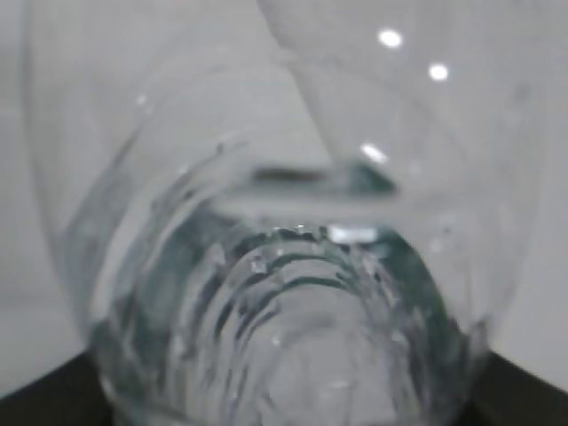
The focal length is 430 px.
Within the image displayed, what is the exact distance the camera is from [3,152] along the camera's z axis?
21.7cm

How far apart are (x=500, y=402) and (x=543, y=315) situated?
0.343 meters

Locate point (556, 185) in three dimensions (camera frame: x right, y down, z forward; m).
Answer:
(0.212, -0.009, 0.345)

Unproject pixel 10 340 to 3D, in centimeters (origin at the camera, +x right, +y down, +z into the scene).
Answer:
(-11.3, 5.9, 18.0)

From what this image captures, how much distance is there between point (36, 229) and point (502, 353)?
359 mm

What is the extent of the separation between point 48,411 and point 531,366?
391mm

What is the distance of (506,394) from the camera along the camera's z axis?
0.214 ft

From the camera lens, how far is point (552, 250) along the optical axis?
34.5cm

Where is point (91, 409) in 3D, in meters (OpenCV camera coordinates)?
(-0.027, 0.030, 0.061)

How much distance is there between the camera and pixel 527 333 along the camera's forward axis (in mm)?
359

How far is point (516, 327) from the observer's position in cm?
36.3

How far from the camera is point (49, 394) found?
6.6 centimetres

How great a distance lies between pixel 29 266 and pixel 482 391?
0.647 ft

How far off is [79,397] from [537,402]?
6.6 centimetres

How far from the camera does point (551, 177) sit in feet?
1.138

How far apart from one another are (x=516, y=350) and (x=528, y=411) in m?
0.356

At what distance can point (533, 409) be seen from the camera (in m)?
0.060

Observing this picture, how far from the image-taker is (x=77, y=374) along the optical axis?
0.072 meters
